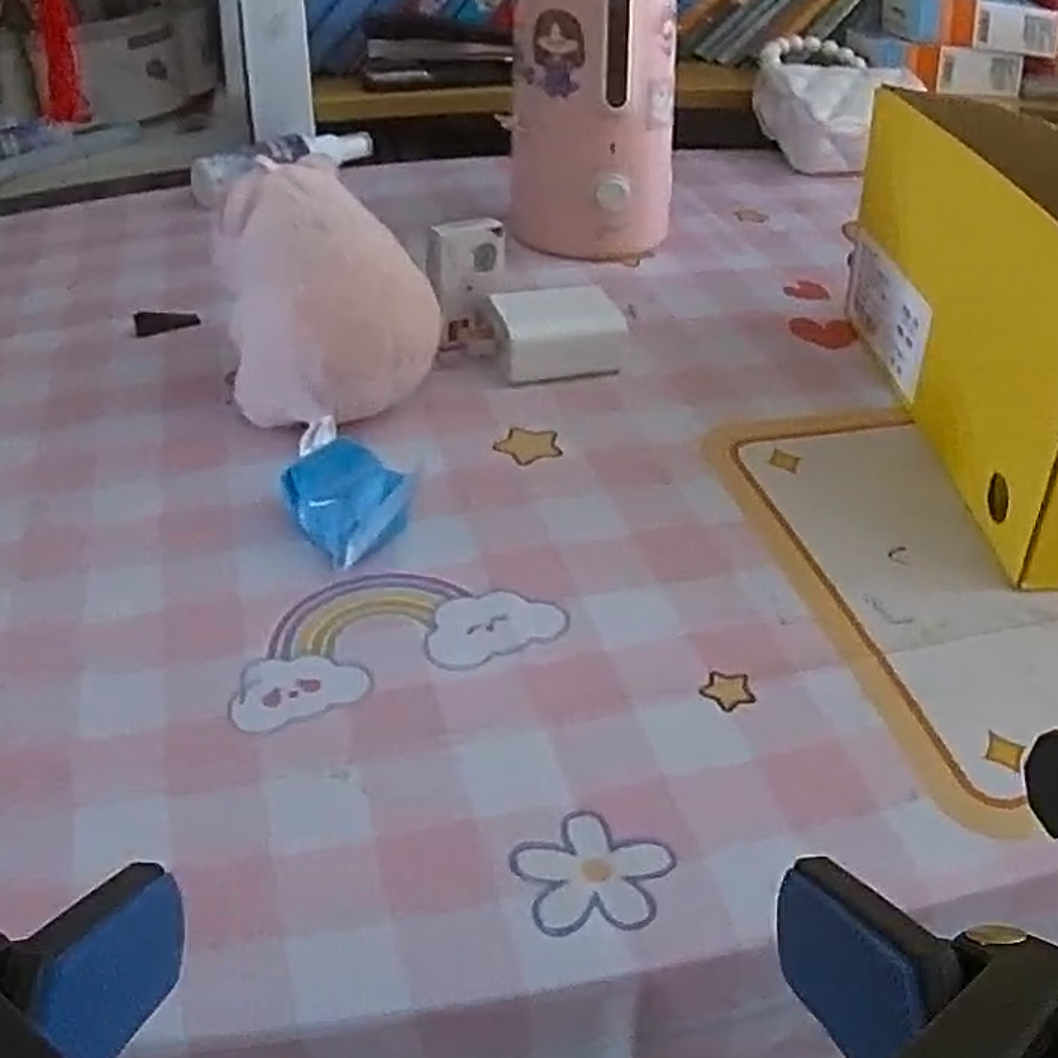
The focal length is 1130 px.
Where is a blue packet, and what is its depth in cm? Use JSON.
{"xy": [349, 502], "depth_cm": 36.9}
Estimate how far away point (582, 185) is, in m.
0.539
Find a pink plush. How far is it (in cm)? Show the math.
Position in the image: (332, 319)
Opposite edges: (228, 304), (423, 275)
Size in the image = sqrt((423 - 228)^2 + (304 - 275)^2) = 197 px
Real size ≈ 7.5 cm
Distance = focal length * real size / size in the image = 1130 * 7.5 / 197 = 43.0 cm
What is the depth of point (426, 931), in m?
0.261
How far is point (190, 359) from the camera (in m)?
0.488
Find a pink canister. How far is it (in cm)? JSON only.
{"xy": [592, 8], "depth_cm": 47.9}
